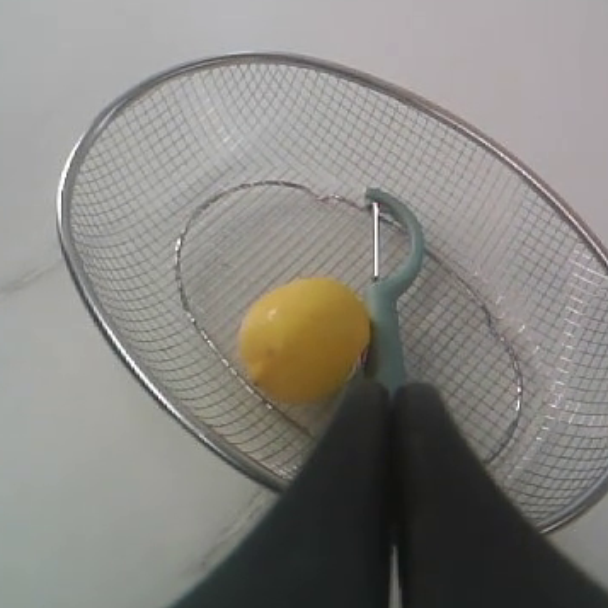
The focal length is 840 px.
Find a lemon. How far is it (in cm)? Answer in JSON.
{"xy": [304, 338], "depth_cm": 38.9}
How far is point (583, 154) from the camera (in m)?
0.54
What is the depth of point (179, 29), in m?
0.58
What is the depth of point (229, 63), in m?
0.46
